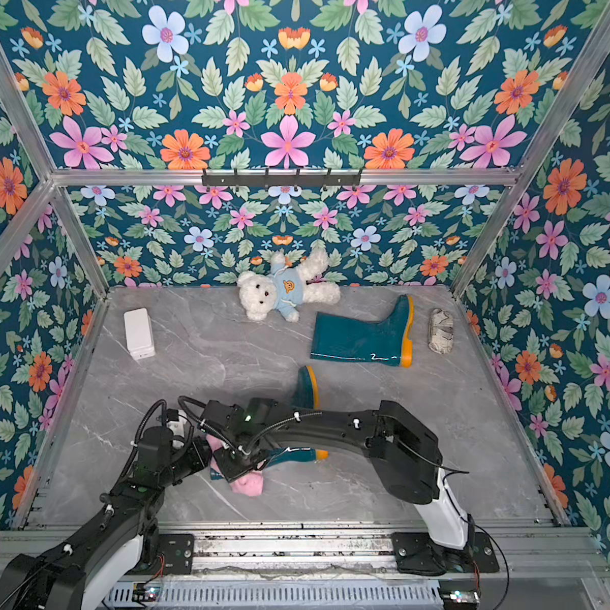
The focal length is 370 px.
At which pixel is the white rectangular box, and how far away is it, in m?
(138, 335), 1.054 m
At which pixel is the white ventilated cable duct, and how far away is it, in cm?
(305, 595), 71.2 cm
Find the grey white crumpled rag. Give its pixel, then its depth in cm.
(440, 336), 106.5 cm
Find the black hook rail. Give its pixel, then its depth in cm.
(319, 177), 94.3 cm
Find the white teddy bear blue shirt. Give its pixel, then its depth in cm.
(286, 286), 111.5 cm
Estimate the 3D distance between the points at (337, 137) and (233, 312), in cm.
56.6
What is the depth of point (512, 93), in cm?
81.4
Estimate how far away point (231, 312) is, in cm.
117.0
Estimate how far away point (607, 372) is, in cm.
74.5
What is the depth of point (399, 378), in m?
1.016
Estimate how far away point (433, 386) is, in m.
0.997
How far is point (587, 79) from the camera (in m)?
0.767
